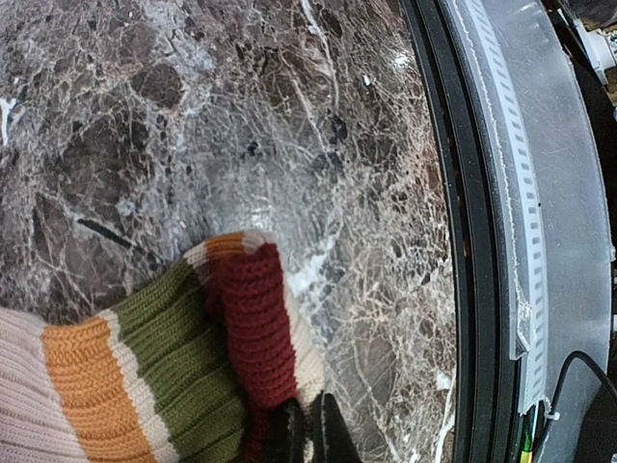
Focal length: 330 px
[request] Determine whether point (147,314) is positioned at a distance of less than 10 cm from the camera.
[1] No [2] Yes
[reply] [2] Yes
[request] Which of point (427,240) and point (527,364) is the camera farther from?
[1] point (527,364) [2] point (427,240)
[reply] [1] point (527,364)
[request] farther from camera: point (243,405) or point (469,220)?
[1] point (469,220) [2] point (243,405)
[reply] [1] point (469,220)
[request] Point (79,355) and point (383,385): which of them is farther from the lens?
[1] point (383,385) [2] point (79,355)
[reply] [1] point (383,385)
